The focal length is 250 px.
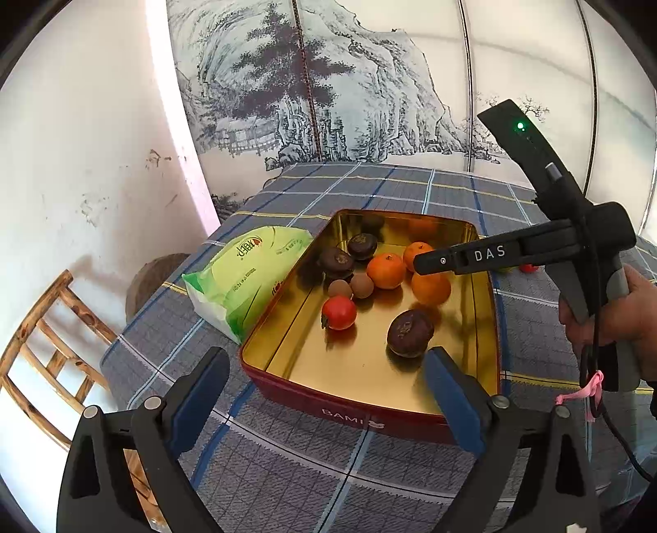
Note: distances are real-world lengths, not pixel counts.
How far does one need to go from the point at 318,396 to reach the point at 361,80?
2.597ft

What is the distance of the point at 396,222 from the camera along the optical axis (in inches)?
12.07

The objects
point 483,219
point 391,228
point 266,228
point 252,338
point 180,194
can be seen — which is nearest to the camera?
point 252,338

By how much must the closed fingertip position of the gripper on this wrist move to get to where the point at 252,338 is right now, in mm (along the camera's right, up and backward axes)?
(-55, -10, -49)

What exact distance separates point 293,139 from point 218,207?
45.6cm

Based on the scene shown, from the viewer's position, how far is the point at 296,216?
43.5 cm

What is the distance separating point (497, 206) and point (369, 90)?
50.2cm

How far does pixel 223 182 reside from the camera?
89.4cm

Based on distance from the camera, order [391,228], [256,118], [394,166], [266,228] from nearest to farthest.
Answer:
[266,228] < [391,228] < [394,166] < [256,118]

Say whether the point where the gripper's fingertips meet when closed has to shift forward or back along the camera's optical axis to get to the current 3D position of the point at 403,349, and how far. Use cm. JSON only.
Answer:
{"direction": "forward", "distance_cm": 6.0}

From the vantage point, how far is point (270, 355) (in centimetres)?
20.9

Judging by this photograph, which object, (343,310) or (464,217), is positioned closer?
(343,310)

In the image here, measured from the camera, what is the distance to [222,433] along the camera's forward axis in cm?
16.3

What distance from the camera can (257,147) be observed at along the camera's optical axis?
0.775 m

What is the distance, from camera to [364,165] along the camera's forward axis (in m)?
0.649

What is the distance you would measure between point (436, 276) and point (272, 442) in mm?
199

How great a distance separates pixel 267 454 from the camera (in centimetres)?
15.0

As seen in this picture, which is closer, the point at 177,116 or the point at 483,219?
the point at 483,219

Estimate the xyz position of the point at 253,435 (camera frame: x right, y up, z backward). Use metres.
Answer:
(-0.056, -0.121, -0.162)

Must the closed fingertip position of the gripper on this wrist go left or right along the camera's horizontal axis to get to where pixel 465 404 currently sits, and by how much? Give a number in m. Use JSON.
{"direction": "right", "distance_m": 0.047}

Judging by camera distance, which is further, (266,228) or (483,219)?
(483,219)

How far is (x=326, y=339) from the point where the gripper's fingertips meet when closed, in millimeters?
100

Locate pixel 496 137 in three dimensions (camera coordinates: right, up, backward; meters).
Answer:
(0.102, 0.086, -0.109)

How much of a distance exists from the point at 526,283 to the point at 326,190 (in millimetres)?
419

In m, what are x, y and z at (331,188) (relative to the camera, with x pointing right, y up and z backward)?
(0.011, 0.195, -0.525)

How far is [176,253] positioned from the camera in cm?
89.9

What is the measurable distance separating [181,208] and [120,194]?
0.305m
